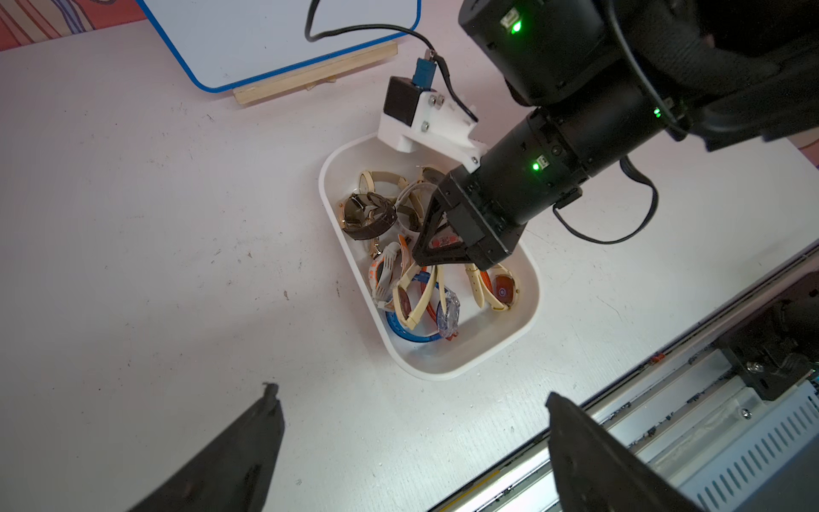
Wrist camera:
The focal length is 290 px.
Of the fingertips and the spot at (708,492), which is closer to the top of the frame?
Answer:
the fingertips
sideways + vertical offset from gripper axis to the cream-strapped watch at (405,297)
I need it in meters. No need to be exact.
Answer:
0.01 m to the left / 0.09 m down
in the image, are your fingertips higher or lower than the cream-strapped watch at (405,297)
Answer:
lower
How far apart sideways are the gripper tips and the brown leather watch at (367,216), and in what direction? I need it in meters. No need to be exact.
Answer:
0.05 m to the left
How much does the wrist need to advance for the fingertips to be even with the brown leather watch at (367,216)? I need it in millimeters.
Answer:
241 mm
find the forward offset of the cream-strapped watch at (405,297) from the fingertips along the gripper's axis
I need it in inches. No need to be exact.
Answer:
7 in
